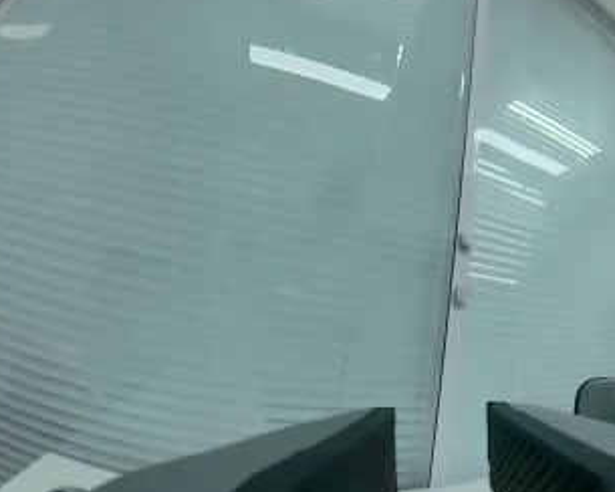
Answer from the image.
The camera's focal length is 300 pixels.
In the real scene, pixel (168, 210) and pixel (374, 154) are separated by 333 mm, point to point.
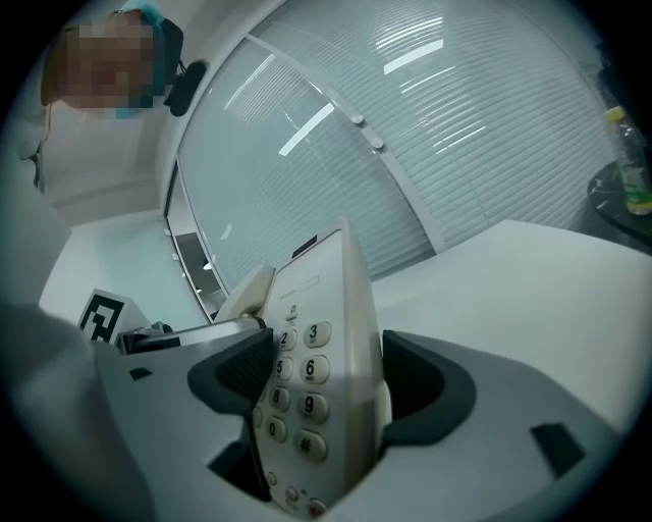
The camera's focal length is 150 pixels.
In the real scene, pixel (275, 176) and pixel (459, 279) are separated by 645 mm, point to point.
